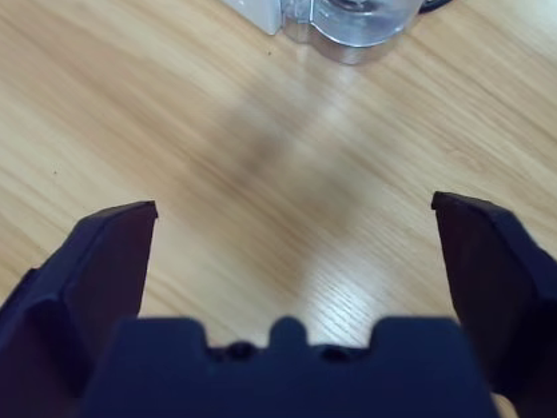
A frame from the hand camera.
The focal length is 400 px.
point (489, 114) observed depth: 10.0 in
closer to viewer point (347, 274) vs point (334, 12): point (334, 12)
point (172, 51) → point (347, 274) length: 7.2 in
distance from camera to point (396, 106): 10.1 in
